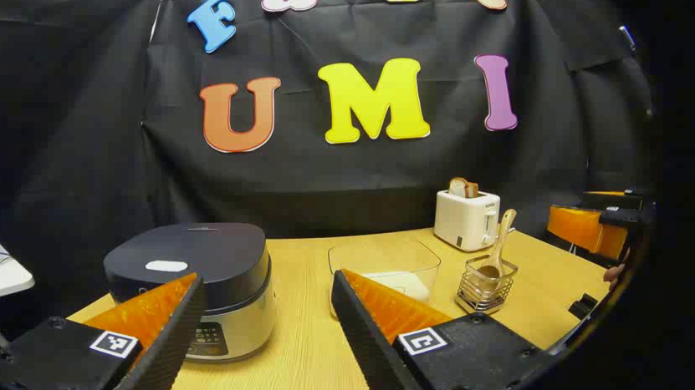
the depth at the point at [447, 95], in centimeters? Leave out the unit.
75.4
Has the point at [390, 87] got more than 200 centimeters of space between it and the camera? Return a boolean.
False
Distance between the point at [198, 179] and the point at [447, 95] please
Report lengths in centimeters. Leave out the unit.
89.2
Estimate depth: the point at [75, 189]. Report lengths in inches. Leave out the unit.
20.8
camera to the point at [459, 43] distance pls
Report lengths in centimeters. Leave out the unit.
70.9
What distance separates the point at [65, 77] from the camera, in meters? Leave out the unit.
0.404
